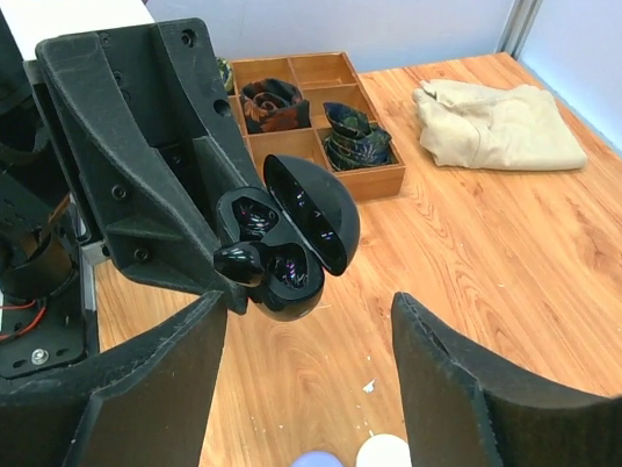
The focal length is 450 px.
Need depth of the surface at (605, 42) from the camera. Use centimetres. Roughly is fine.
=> 65 cm
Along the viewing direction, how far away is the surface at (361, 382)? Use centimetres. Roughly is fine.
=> 41 cm
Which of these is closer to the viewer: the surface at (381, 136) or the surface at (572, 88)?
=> the surface at (381, 136)
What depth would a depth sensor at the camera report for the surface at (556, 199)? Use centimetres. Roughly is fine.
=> 57 cm
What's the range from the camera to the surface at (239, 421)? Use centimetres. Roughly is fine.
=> 38 cm
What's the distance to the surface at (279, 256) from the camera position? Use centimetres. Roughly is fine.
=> 15 cm
